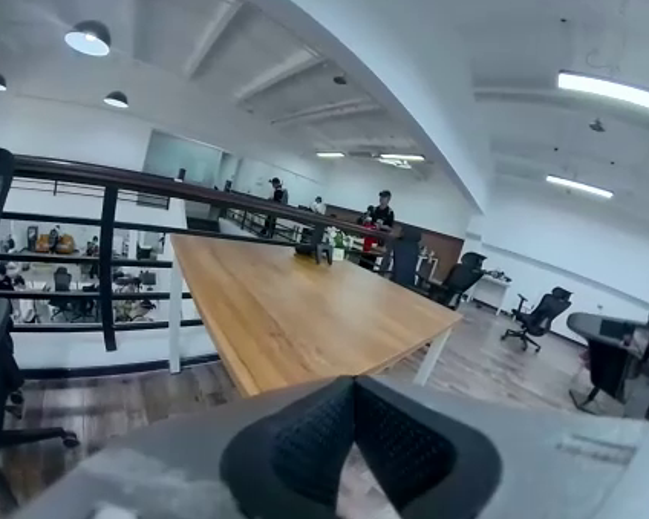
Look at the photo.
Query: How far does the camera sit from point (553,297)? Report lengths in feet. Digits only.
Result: 7.4
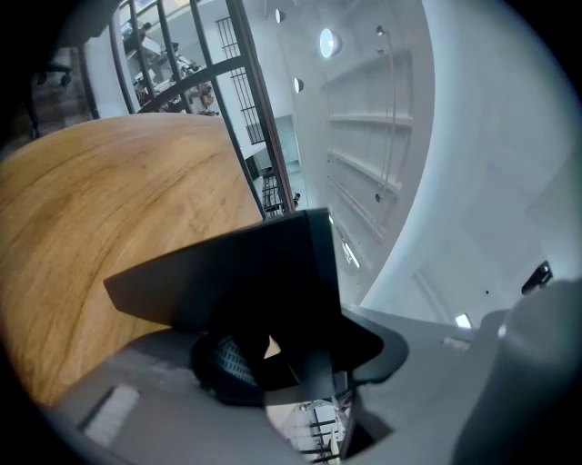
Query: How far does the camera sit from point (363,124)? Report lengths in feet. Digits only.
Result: 10.3
